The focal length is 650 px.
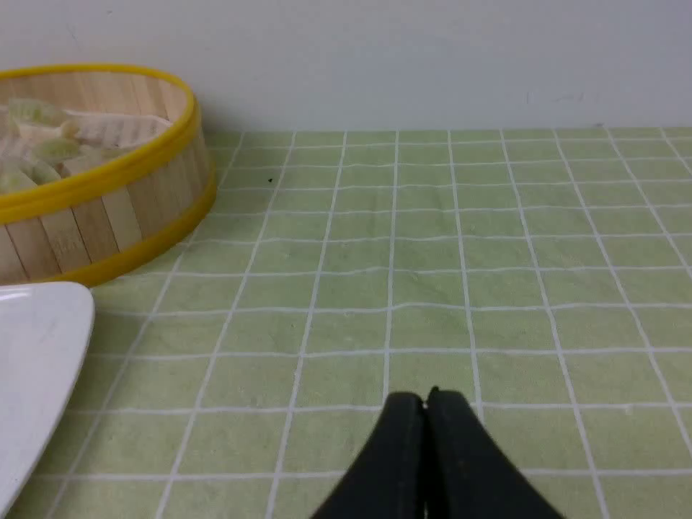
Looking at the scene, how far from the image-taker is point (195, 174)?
1.579 ft

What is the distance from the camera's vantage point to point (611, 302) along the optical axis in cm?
37.4

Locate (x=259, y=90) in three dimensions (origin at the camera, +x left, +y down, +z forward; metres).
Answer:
(0.077, -0.152, 0.601)

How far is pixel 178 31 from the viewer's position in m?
0.580

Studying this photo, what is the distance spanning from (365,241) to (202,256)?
0.110 metres

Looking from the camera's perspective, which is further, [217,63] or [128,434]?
[217,63]

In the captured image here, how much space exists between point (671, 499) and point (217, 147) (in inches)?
18.36

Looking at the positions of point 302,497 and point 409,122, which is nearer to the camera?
point 302,497

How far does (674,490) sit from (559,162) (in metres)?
0.318

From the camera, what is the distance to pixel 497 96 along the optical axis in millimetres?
575

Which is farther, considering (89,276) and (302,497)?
(89,276)

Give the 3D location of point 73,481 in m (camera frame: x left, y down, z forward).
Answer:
(0.121, 0.100, 0.305)

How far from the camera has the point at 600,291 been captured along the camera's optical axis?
0.384m

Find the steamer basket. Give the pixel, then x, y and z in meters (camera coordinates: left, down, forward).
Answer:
[73,231], at (0.163, -0.017, 0.412)

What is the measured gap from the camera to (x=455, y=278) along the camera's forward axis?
1.335 ft

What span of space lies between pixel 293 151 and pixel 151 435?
318mm

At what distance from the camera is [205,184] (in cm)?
50.0

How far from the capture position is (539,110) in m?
0.578
